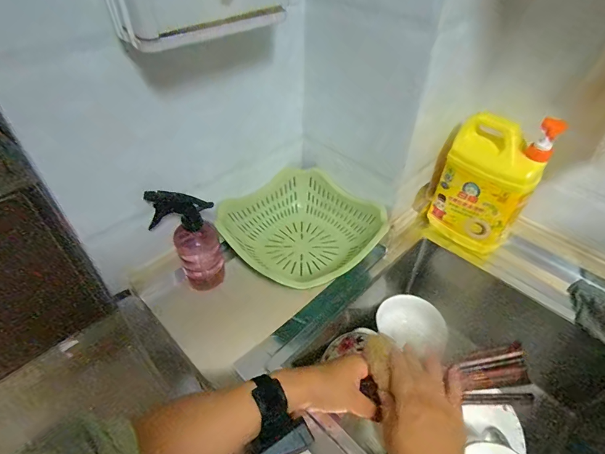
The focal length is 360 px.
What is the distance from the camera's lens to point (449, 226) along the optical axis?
68.3 cm

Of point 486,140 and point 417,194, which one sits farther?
point 417,194

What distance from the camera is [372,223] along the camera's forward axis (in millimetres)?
645

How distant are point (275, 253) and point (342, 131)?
261 millimetres

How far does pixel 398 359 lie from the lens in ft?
1.486

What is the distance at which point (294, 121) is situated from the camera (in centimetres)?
65.9

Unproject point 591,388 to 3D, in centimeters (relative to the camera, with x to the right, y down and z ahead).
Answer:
(44.0, 24.6, 54.5)

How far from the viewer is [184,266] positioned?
58.8cm

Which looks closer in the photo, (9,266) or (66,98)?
(9,266)

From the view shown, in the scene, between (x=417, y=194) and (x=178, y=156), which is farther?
(x=417, y=194)

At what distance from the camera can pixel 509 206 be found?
1.941 feet

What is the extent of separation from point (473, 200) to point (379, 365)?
338mm

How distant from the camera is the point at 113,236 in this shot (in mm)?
578

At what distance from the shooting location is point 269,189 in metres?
0.718

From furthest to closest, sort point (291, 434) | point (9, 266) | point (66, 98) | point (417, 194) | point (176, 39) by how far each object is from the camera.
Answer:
point (417, 194) > point (66, 98) > point (9, 266) > point (291, 434) > point (176, 39)

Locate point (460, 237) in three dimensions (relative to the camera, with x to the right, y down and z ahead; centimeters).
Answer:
(30.4, 1.9, 68.4)

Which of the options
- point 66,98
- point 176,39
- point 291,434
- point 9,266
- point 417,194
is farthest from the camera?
point 417,194

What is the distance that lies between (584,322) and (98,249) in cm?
79.2

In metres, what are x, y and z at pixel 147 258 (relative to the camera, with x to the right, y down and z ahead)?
(-0.263, 0.053, 0.602)

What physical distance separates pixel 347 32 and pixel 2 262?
0.609 meters

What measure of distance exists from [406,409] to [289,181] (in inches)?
18.33

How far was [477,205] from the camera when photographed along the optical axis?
617mm

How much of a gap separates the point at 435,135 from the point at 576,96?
200mm
